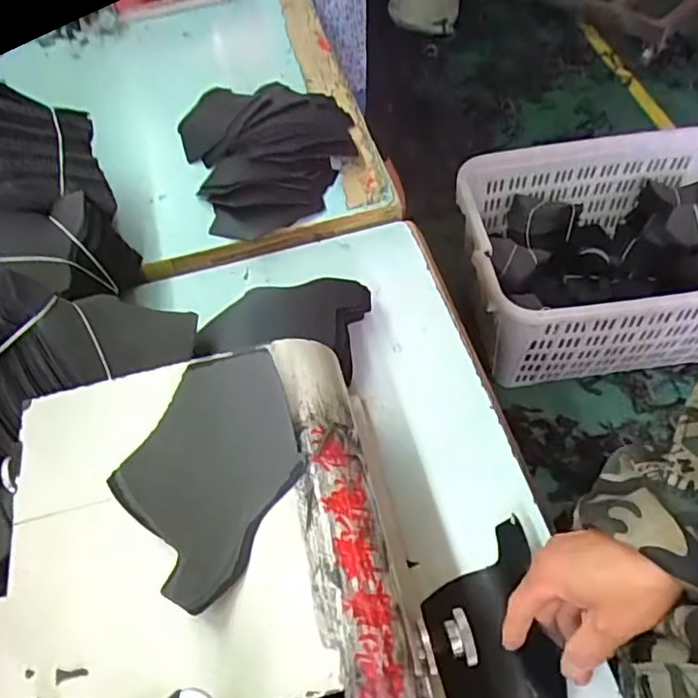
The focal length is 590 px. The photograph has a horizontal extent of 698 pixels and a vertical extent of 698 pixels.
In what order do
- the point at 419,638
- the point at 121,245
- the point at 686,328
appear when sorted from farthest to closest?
the point at 686,328
the point at 121,245
the point at 419,638

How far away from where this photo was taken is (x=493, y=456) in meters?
0.514

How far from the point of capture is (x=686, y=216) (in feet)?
4.503

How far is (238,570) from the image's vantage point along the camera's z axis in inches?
13.29

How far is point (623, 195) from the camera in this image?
59.98 inches

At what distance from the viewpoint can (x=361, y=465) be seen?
0.384 meters

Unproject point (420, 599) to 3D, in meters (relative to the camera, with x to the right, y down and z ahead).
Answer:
(0.054, 0.191, 0.454)

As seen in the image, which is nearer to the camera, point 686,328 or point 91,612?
point 91,612

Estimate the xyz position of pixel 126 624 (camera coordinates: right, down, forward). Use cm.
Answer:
(-12.3, 15.3, 33.0)

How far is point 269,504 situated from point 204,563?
0.049m

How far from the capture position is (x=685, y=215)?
4.512 feet

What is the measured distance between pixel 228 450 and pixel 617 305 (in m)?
0.972

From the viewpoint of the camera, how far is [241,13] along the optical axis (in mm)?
920

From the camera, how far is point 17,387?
0.449m

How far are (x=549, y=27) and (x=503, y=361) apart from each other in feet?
4.955

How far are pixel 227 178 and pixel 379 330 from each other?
0.903 ft

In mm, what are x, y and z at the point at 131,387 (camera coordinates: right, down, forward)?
(-150, 27, 411)

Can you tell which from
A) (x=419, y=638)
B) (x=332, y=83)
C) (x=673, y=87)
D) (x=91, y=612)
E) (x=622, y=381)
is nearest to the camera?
(x=91, y=612)

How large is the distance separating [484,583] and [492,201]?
3.897 ft

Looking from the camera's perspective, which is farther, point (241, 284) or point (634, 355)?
point (634, 355)

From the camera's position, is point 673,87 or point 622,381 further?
point 673,87

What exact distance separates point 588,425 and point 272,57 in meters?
1.020

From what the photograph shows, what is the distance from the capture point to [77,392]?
41.3cm
